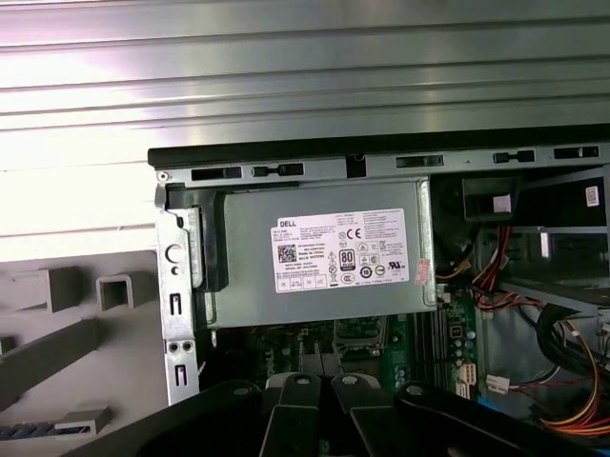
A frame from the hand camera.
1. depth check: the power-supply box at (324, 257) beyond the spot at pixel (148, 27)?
no
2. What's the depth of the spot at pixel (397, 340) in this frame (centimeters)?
I'd estimate 36.3 cm.
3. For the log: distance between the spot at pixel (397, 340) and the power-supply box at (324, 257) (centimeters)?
Best guess: 18.8 cm.
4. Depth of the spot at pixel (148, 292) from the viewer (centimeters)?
Somewhere near 35.7 cm.
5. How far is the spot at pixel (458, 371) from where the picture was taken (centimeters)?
It's roughly 36.2 cm from the lens.
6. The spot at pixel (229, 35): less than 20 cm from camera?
no
